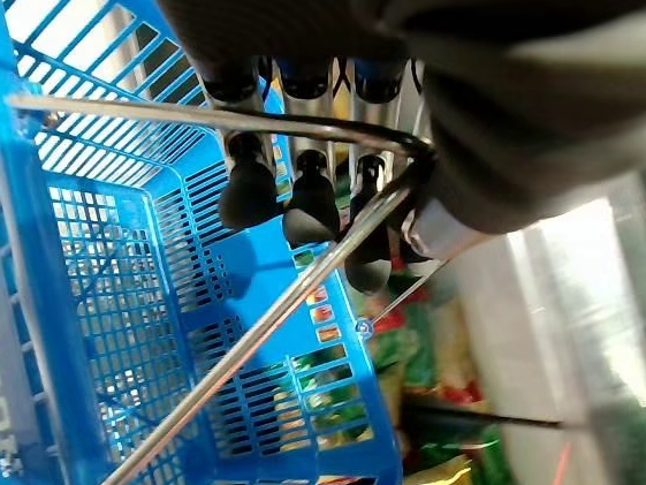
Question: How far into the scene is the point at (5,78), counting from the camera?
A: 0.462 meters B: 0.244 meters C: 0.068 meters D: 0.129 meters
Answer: D

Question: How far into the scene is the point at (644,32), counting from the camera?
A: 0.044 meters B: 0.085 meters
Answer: A

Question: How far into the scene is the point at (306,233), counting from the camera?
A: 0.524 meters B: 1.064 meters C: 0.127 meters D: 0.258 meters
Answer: C

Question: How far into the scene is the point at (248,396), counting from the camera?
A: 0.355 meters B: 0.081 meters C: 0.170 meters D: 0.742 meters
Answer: A

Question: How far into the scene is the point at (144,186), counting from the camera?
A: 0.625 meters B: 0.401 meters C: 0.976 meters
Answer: B

